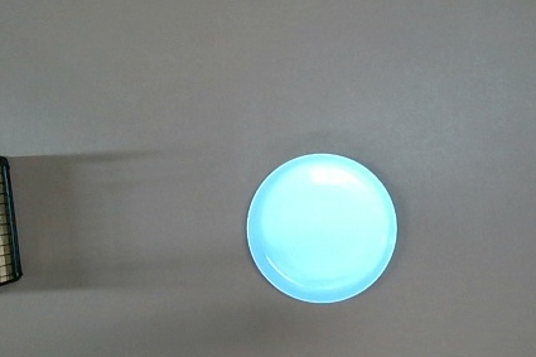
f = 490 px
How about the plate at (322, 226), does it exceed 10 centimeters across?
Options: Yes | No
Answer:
Yes
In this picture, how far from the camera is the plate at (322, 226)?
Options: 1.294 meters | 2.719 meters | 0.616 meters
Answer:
0.616 meters
